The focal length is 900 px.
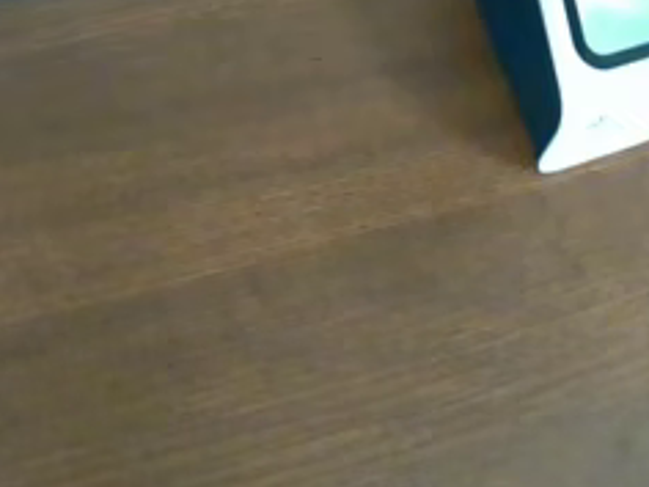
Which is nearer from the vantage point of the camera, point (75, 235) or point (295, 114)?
point (75, 235)

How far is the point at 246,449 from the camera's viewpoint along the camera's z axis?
1.225ft

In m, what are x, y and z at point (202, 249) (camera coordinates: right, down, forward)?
(-0.053, 0.003, 0.393)

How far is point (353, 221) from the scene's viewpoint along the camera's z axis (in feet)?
1.338

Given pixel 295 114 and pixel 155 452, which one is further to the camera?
pixel 295 114

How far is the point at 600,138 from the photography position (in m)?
0.413

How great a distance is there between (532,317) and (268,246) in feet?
0.413

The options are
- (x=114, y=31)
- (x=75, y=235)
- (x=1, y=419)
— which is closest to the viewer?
(x=1, y=419)

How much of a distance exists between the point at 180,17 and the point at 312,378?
176mm

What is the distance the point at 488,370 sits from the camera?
0.400 m

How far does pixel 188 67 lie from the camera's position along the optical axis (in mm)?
414

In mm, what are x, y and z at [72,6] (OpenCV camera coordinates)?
(-113, -106, 412)

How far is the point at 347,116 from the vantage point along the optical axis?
421mm

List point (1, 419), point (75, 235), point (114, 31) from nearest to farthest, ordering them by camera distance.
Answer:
point (1, 419), point (75, 235), point (114, 31)

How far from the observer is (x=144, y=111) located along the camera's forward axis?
0.405m

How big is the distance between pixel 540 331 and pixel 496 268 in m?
0.036

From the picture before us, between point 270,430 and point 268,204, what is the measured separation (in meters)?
0.100

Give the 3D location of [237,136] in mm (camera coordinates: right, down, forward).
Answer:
(-39, -48, 409)

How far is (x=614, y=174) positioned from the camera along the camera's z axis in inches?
17.22

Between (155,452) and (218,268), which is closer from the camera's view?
(155,452)

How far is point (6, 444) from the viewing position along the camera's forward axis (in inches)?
14.11

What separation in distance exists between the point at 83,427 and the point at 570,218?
242mm

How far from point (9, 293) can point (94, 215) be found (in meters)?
0.048
